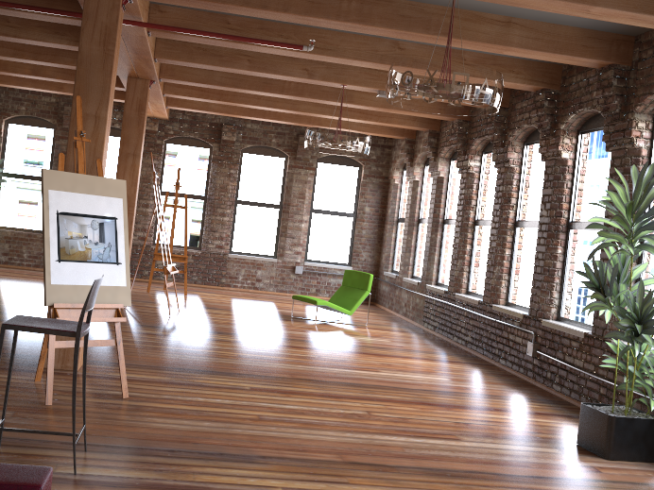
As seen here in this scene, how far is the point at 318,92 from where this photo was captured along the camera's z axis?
37.5 feet

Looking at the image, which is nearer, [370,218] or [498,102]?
[498,102]

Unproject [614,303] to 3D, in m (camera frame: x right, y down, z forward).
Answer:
(2.05, 0.42, 5.99)

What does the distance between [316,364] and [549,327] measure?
242 centimetres

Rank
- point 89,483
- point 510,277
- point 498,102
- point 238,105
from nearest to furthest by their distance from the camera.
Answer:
1. point 89,483
2. point 498,102
3. point 510,277
4. point 238,105

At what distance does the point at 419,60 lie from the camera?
548 centimetres

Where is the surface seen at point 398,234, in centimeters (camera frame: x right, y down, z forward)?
(136, -20, 1599)

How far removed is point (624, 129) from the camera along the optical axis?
7.46 metres

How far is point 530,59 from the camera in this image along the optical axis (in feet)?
28.9

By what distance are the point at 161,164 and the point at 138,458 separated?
11.8 m

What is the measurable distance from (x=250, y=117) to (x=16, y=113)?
4593 mm

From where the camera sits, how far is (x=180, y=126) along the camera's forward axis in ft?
52.0

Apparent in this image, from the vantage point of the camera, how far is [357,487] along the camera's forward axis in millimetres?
4563

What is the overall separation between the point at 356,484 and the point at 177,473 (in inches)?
38.3

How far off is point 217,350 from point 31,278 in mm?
6425

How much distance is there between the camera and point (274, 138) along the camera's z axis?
16148 millimetres

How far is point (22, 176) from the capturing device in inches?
615

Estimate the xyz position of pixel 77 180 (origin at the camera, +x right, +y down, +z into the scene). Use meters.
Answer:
(-1.78, -0.46, 5.96)

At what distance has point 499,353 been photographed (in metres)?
9.90

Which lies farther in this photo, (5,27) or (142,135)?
(142,135)

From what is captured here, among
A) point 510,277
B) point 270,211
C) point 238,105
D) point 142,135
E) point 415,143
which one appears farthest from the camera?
point 270,211

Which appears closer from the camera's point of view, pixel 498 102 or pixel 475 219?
pixel 498 102

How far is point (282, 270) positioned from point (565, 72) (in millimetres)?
8557
